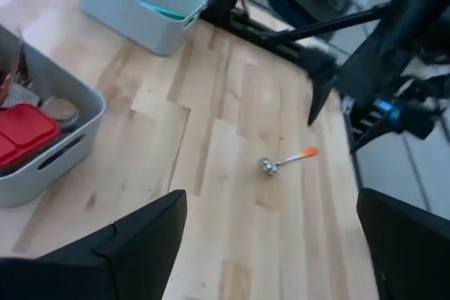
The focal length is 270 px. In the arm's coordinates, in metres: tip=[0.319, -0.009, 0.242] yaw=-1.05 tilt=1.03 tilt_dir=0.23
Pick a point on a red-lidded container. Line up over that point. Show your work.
Red-lidded container: at (17, 137)
Going straight down, the gripper lands at: (158, 289)
Offset right in the image: about -0.158 m
Offset up in the image: about 0.100 m
Image right, in the arm's axes = (cos(yaw), sin(yaw)) = (cos(-1.05), sin(-1.05)) = (0.498, -0.867)
Image up, in the arm's axes = (-sin(yaw), cos(yaw)) = (0.867, 0.498)
Move = offset right * image right + offset up * image up = -0.158 * (0.498, -0.867) + 0.100 * (0.867, 0.498) = (0.008, 0.187) m
Target = tip + move = (0.319, -0.009) + (0.008, 0.187) = (0.327, 0.178) m
Distance to move = sqrt(0.008^2 + 0.187^2) = 0.187 m
Lined up to begin with (within 0.02 m)? 0.187 >= 0.02, so no
